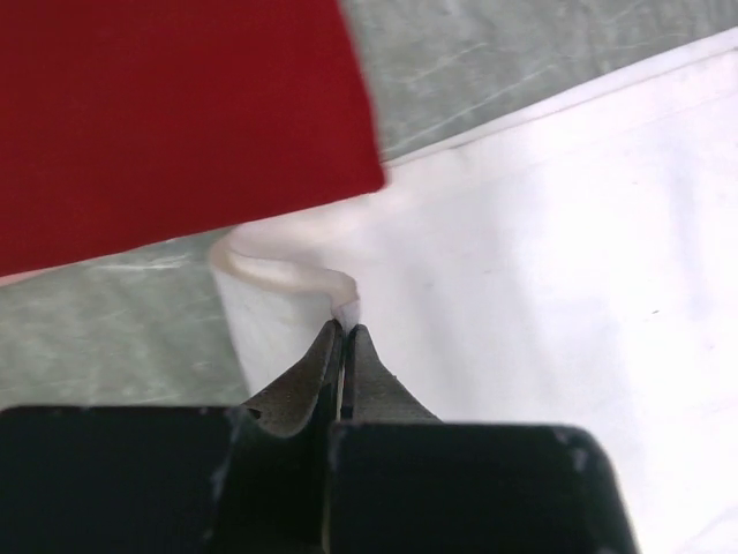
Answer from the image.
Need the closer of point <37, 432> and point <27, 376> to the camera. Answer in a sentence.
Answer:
Pretty sure it's point <37, 432>.
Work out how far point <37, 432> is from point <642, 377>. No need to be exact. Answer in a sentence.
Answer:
I'd say 302mm.
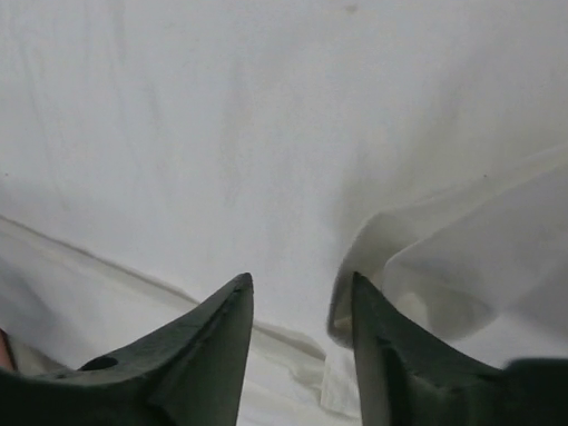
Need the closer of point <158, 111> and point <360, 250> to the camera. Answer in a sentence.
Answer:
Pretty sure it's point <360, 250>.
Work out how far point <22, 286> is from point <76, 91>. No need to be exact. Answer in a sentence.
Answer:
I'd say 229mm.
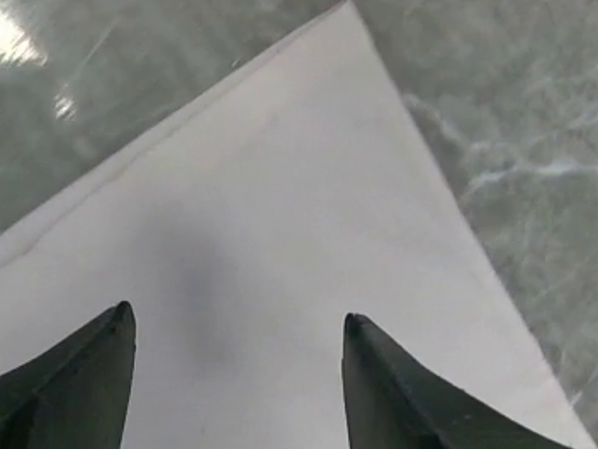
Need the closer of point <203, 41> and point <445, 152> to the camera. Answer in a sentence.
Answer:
Pretty sure it's point <203, 41>.
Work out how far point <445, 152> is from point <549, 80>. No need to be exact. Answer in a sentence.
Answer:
I'd say 64mm.
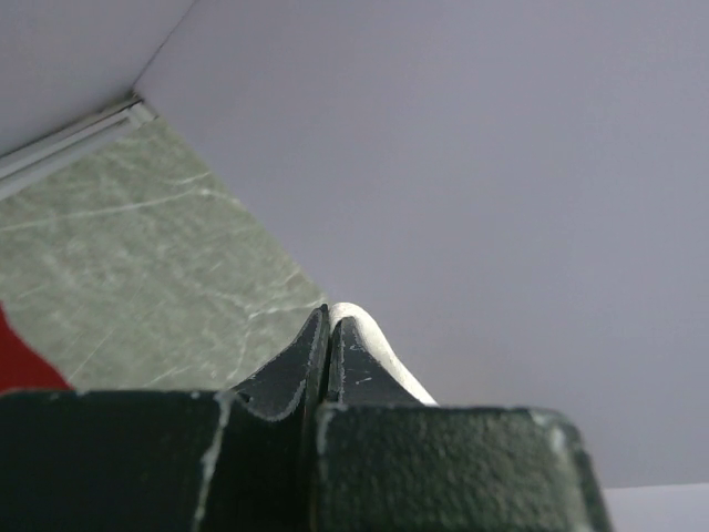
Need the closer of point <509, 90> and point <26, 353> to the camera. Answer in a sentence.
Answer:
Pretty sure it's point <26, 353>.
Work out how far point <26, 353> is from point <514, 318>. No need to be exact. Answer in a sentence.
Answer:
I'd say 671mm.
